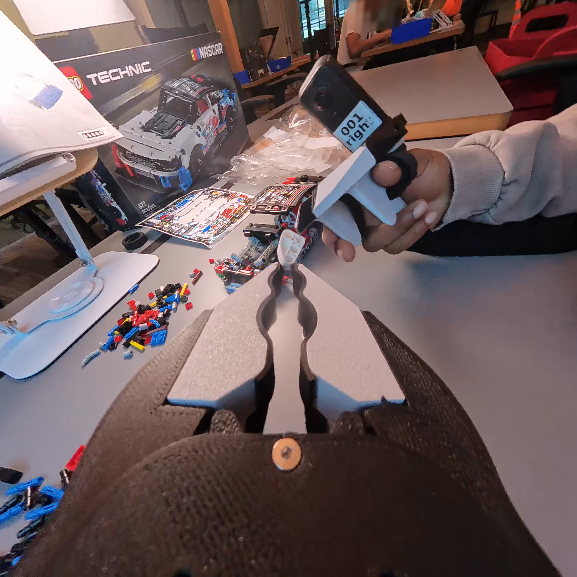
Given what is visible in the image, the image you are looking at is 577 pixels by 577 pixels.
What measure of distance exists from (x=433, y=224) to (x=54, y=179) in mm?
450

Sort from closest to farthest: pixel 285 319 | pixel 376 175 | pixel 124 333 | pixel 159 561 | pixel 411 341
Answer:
pixel 159 561 < pixel 376 175 < pixel 411 341 < pixel 285 319 < pixel 124 333

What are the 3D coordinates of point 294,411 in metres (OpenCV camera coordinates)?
(0.005, 0.099, 0.194)

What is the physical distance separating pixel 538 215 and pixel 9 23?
0.695 m

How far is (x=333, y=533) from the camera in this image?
40 mm

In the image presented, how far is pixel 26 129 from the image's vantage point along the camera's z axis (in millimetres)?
275

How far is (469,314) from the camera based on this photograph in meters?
0.222

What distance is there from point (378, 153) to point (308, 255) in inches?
6.73

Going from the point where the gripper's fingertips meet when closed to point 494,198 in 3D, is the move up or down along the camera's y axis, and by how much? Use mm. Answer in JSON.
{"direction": "up", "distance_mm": 72}

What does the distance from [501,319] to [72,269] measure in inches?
24.97

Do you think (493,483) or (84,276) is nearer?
(493,483)

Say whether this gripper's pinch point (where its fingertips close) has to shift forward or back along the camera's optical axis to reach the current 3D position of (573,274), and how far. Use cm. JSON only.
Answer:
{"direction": "forward", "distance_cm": 7.6}

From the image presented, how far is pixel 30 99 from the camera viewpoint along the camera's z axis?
301 mm

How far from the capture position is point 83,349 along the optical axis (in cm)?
29.2

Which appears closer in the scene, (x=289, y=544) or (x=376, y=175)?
(x=289, y=544)

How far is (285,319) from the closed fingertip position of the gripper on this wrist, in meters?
0.120

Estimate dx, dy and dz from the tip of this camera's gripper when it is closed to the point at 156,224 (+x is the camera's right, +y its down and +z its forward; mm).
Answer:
(-251, -107, 307)

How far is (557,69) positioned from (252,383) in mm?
1066

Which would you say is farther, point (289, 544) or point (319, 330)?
point (319, 330)

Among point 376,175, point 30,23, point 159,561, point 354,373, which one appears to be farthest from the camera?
point 30,23

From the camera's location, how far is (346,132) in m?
0.251

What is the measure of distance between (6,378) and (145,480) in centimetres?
39.1

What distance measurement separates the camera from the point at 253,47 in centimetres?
258.9

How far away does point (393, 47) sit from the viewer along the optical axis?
1.922m

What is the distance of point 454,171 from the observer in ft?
0.743

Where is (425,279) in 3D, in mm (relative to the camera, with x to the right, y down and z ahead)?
(149, -10, 263)

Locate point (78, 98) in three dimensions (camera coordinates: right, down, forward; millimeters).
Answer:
(-312, -282, 359)
